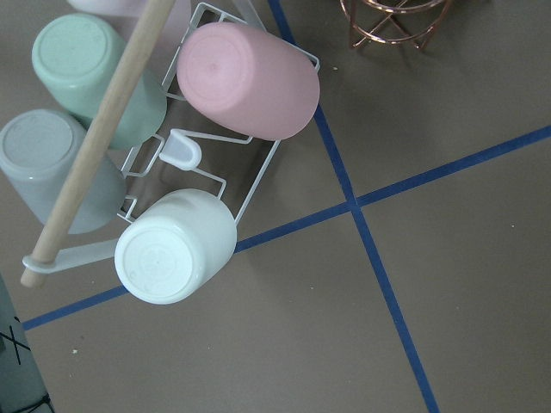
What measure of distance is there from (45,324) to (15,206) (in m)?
0.137

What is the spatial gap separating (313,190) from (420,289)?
0.453 feet

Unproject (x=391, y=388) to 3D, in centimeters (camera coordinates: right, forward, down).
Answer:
(11.3, 39.0, 17.6)

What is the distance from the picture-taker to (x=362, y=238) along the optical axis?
385 millimetres

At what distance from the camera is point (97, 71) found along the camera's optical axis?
25.5 cm

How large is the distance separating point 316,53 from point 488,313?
0.293m

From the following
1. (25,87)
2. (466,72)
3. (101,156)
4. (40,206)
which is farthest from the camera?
(25,87)

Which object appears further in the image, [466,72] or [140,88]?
[466,72]

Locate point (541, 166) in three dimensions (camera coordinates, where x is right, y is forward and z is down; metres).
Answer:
(0.237, 0.355, -0.037)

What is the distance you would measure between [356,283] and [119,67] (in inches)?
10.97

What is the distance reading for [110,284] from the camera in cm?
43.4

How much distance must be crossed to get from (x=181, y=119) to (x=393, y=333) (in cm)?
29.9

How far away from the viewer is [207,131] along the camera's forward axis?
40.3 cm

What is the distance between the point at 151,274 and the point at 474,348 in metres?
0.306

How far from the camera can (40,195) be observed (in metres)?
0.271

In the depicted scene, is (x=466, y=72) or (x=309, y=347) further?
(x=309, y=347)

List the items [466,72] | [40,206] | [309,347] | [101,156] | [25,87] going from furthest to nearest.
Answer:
[25,87]
[309,347]
[466,72]
[40,206]
[101,156]

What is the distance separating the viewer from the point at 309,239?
394 millimetres

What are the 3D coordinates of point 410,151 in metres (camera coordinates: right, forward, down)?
(0.126, 0.372, -0.053)

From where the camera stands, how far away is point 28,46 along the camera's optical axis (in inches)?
16.92

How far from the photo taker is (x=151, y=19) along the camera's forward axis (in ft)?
0.747

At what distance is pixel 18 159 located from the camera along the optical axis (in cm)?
26.2
